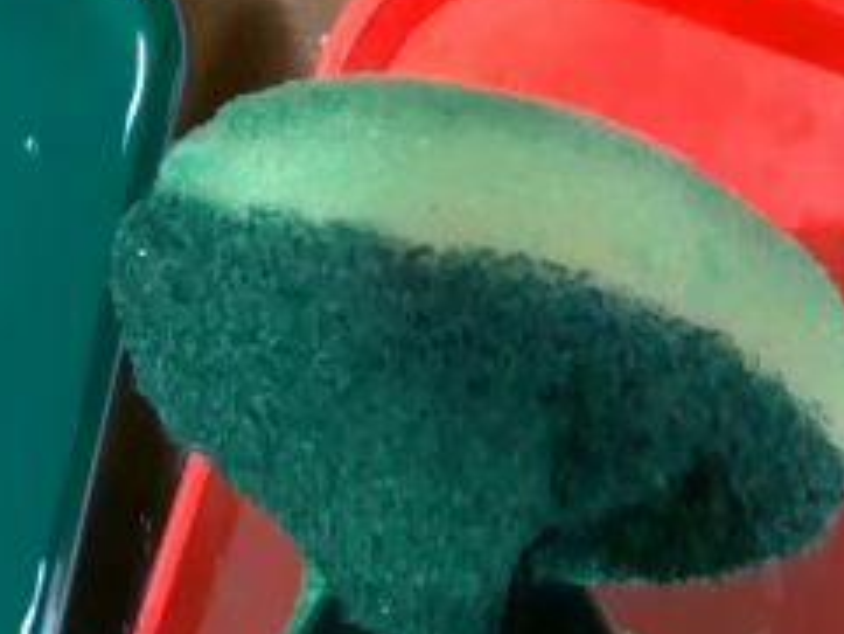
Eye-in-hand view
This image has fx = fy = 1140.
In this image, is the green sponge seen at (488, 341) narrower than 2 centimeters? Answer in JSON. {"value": false}
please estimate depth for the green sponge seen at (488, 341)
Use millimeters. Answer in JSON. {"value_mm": 73}
